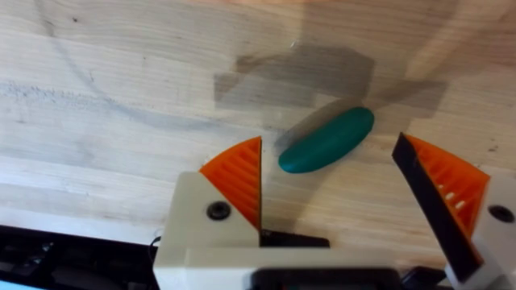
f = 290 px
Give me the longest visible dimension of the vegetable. approximately 8.6 cm
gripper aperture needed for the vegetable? approximately 3.2 cm
